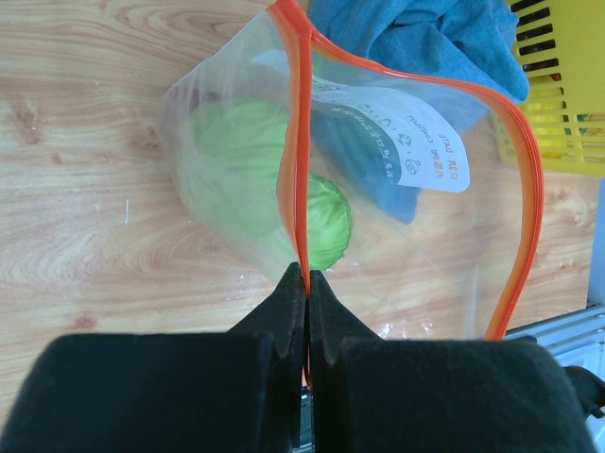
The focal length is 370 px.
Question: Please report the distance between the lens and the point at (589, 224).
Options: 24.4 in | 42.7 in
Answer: 24.4 in

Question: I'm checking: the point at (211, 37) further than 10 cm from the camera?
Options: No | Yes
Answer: Yes

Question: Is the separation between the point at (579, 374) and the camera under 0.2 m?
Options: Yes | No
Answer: No

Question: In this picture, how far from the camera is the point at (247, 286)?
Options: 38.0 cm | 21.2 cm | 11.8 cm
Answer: 38.0 cm

